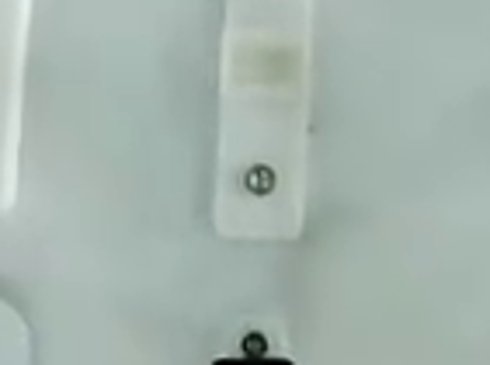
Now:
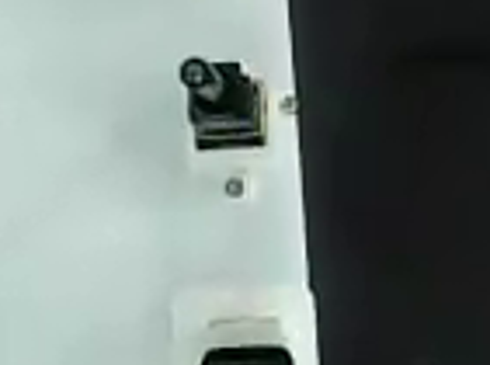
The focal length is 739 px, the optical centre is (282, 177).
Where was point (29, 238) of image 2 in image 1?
[388, 211]
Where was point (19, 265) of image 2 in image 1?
[370, 249]
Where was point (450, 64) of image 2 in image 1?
out of view
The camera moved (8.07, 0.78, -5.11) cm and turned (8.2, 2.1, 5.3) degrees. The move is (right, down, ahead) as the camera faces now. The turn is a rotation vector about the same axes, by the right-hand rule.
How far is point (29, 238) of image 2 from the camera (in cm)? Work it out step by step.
Match in image 1: (388, 211)
Lens distortion: too large to triangulate
Estimated depth ≈ 18.2 cm
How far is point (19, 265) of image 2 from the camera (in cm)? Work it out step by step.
Match in image 1: (370, 249)
Lens distortion: too large to triangulate
Estimated depth ≈ 18.1 cm
